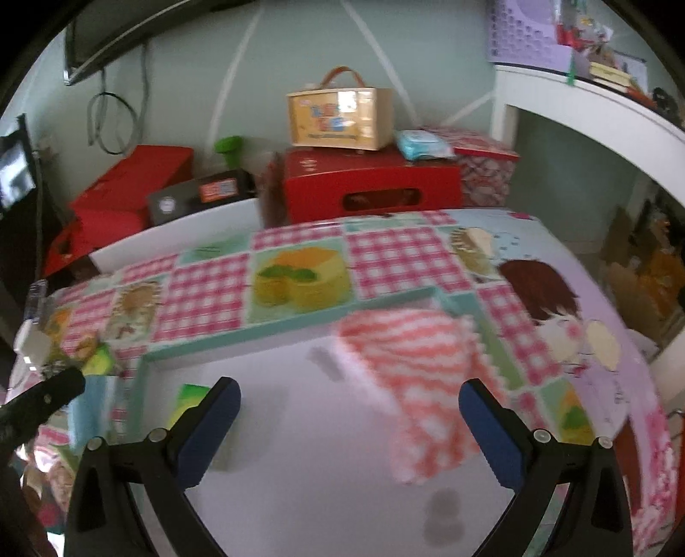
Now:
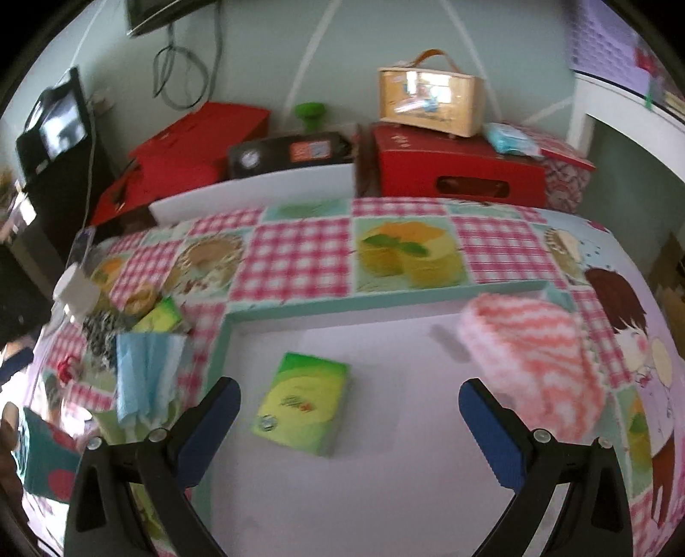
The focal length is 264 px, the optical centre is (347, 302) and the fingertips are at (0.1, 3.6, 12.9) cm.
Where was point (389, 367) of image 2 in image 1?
[273, 391]
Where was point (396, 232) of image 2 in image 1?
[289, 261]
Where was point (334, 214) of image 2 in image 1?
[236, 250]
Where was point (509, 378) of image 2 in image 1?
[371, 396]
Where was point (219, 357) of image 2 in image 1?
[138, 394]
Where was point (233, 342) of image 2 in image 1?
[151, 379]
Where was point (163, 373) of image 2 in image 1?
[101, 409]
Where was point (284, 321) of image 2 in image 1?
[190, 357]
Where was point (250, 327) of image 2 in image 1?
[164, 365]
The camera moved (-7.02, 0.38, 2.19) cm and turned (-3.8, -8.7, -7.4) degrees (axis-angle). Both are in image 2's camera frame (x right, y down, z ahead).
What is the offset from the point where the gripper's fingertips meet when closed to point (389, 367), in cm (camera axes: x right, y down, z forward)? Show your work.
In image 1: (273, 391)
Lens distortion: too large to triangulate
Depth by eye ≈ 19.2 cm
Right of the camera ≈ 3.2 cm
Down from the camera ≈ 4.9 cm
From the fingertips = (right, down, depth) - fingertips = (3.2, 4.9, 19.2) - (0.1, 3.6, 12.9) = (3.1, 1.3, 6.3) cm
If I closed now, would that point be between the fingertips? no
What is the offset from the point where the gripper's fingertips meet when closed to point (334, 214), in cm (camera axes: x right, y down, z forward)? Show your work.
In image 1: (236, 250)
Lens distortion: too large to triangulate
Depth by eye ≈ 32.5 cm
Right of the camera ≈ -1.7 cm
Down from the camera ≈ -11.3 cm
From the fingertips = (right, down, depth) - fingertips = (-1.7, -11.3, 32.5) - (0.1, 3.6, 12.9) = (-1.8, -14.9, 19.6) cm
If I closed now, would that point be between the fingertips? no
